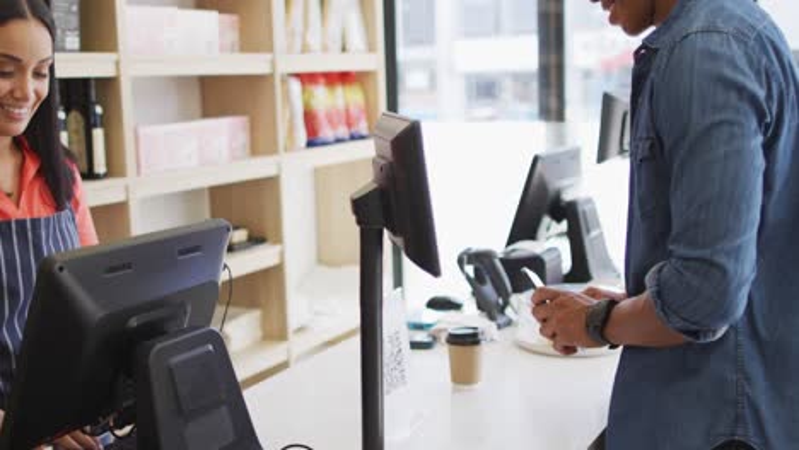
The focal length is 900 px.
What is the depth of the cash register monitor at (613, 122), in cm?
276.7
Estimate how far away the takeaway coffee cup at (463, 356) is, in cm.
185.6
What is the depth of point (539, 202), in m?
2.58
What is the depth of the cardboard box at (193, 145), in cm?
273.2
